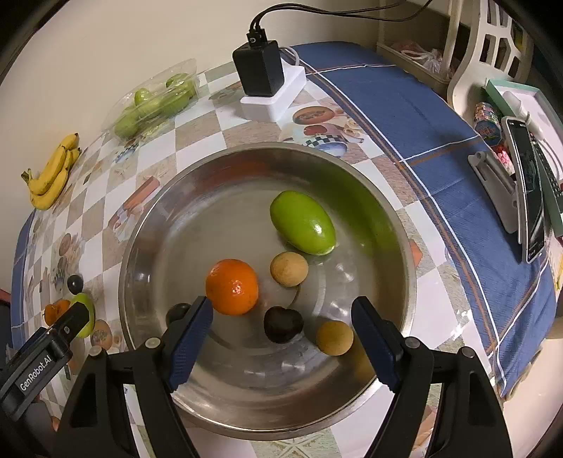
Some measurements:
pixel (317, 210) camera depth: 5.8 in
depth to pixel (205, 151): 9.0 in
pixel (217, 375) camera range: 5.6 in
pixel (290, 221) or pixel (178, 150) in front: Pixel (290, 221)
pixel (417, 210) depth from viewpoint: 6.5 in
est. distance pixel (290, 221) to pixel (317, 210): 0.8 in
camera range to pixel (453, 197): 6.5 in
